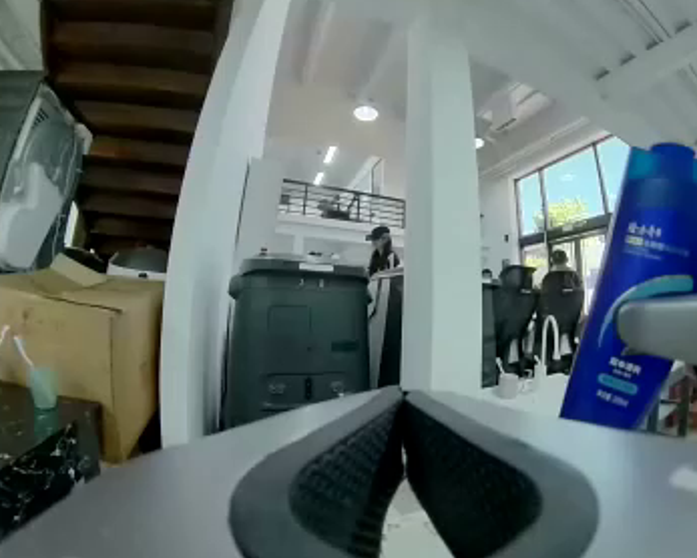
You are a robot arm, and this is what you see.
the bottle at (647, 284) camera distance:
4.3 inches
distance from camera to point (312, 277):
46.6 inches
point (298, 402) range from camera:
44.2 inches
est. distance point (234, 332) to the bottle at (647, 284):
48.4 inches
depth reading for point (240, 482):
2.3 inches
distance camera to point (615, 9):
36.4 inches
